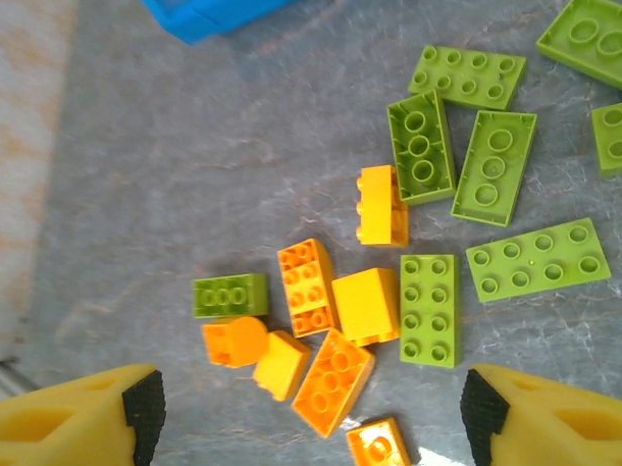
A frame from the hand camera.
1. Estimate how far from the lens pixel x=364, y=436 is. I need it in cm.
25.2
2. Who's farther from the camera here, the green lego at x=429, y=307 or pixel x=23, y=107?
pixel x=23, y=107
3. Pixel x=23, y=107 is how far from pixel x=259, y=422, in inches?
23.1
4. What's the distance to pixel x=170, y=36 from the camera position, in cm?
43.0
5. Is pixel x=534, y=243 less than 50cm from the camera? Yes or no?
yes
